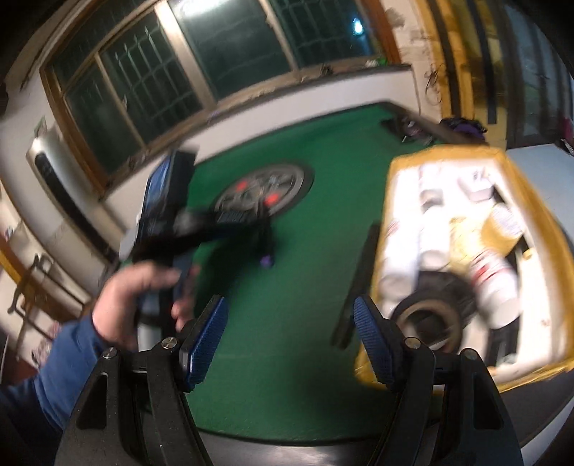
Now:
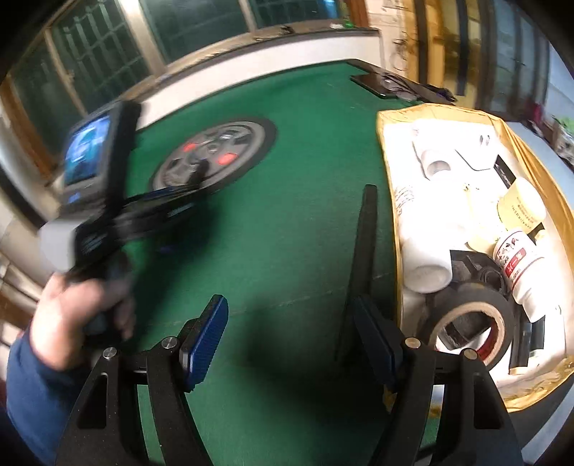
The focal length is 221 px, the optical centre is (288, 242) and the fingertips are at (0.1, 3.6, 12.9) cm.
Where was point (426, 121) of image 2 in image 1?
[431, 163]
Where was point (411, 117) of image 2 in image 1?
[419, 160]
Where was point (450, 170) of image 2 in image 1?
[442, 206]
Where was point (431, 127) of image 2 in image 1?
[435, 169]
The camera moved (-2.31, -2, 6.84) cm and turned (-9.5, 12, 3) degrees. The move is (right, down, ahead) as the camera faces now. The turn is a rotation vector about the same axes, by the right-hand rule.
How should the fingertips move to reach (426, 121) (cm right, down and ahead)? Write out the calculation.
Same point in image 1: (431, 163)
Lens distortion: too large to triangulate
Depth by eye: about 19.7 cm
Right of the camera: about 16.5 cm
Down from the camera: about -14.6 cm
Offset = (right, down, depth) - fingertips = (16.5, -14.6, 19.7) - (0.1, 3.6, 12.9) = (16.4, -18.2, 6.8) cm
Between the fingers? no
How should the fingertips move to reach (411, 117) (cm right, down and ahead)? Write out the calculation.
Same point in image 1: (419, 160)
Lens distortion: too large to triangulate
Depth by eye: about 20.7 cm
Right of the camera: about 15.1 cm
Down from the camera: about -15.3 cm
Offset = (right, down, depth) - fingertips = (15.1, -15.3, 20.7) - (0.1, 3.6, 12.9) = (15.0, -18.9, 7.8) cm
Between the fingers? no
